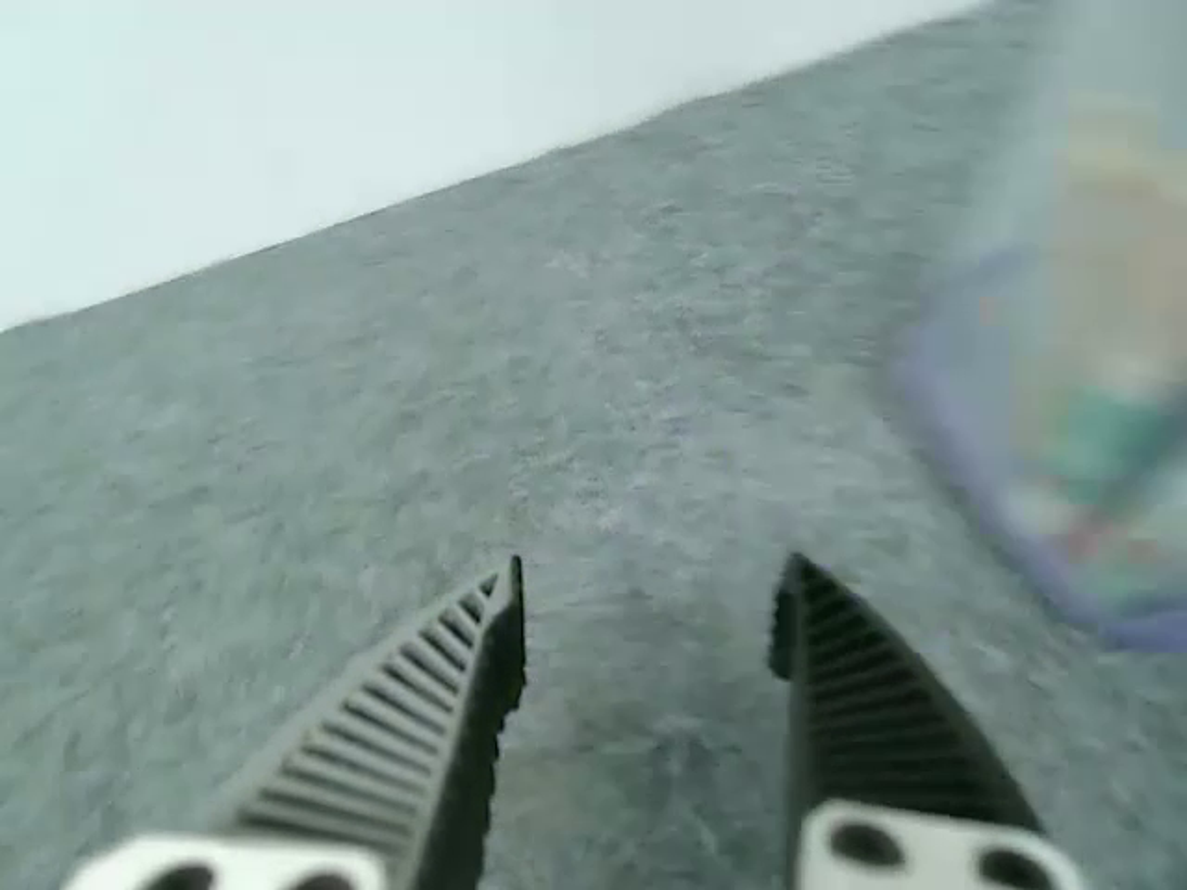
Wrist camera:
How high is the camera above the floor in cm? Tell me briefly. It's 27.1 centimeters up.
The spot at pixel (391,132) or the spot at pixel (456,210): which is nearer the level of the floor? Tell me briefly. The spot at pixel (456,210) is lower.
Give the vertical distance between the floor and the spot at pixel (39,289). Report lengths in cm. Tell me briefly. Its height is 1.6 centimeters.
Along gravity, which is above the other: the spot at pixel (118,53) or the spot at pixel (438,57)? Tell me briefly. The spot at pixel (118,53) is higher.
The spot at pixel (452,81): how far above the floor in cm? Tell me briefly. Its height is 5.6 centimeters.
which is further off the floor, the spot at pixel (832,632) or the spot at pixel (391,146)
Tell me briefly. The spot at pixel (832,632) is higher.
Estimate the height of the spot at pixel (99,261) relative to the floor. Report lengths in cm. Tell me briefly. It's 2.0 centimeters up.
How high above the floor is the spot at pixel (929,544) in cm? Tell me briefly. It's 0.0 centimeters up.
